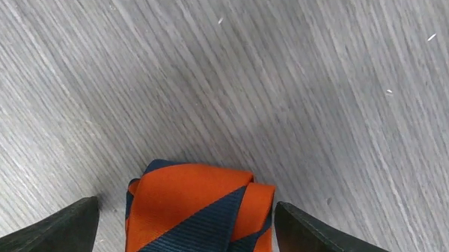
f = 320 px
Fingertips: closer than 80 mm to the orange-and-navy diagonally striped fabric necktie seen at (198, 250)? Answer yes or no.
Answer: Yes.
